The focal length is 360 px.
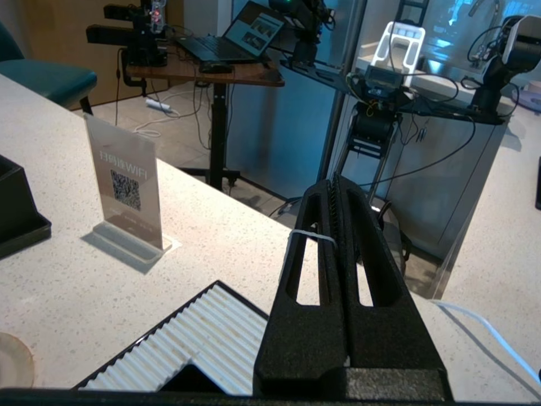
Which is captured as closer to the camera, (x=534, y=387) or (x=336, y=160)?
(x=534, y=387)

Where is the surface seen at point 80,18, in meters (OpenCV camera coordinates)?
(-1.143, -1.116, 2.289)

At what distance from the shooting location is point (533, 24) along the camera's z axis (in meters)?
0.807

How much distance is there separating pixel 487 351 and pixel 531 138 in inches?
31.83

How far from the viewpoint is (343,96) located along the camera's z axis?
4.718 feet

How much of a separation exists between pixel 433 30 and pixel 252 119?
904 mm

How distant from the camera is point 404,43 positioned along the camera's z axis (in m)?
1.111

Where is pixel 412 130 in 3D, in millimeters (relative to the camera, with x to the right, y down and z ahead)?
(533, -273, 1314)

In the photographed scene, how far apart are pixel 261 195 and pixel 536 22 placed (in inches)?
52.10

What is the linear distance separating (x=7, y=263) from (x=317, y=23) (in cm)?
109.1

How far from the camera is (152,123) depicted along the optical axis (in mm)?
2470

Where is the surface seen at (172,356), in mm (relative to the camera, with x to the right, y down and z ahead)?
(-52, 82, 197)

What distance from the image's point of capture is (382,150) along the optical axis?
116.0 centimetres

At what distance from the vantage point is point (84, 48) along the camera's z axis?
2381 millimetres

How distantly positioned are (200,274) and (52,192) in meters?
0.269

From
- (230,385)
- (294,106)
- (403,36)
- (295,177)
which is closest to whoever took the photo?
(230,385)

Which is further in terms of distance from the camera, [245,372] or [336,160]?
[336,160]

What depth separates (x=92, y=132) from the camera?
1.376 feet

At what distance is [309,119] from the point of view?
60.85 inches

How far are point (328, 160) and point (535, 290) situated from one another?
118.7cm

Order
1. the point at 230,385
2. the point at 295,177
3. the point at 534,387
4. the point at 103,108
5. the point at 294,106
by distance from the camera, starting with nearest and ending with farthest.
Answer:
the point at 230,385, the point at 534,387, the point at 294,106, the point at 295,177, the point at 103,108

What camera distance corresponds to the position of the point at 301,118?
1.567m

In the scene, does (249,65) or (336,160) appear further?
(336,160)
